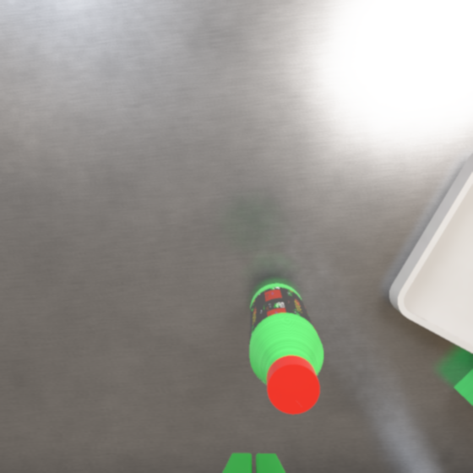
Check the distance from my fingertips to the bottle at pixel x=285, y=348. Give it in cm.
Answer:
15.2
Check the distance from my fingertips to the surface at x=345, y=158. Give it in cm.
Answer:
31.5
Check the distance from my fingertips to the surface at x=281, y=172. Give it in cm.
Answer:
30.0
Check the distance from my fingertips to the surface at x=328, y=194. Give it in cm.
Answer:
30.2
